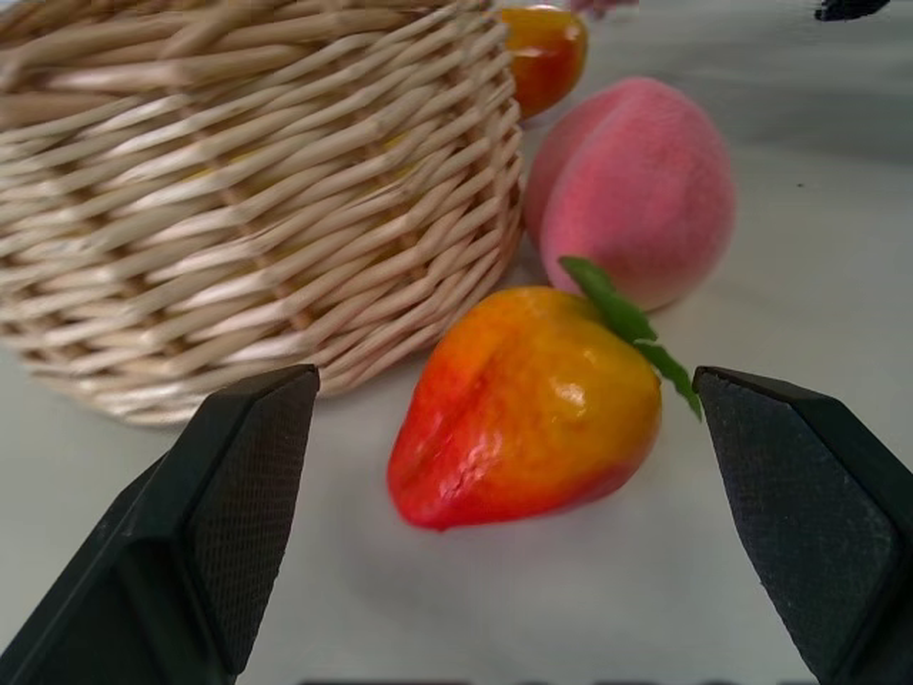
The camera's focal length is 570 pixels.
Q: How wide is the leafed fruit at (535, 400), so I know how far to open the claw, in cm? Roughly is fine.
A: 6 centimetres wide.
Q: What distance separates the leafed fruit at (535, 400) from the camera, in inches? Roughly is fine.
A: About 5 inches from the camera.
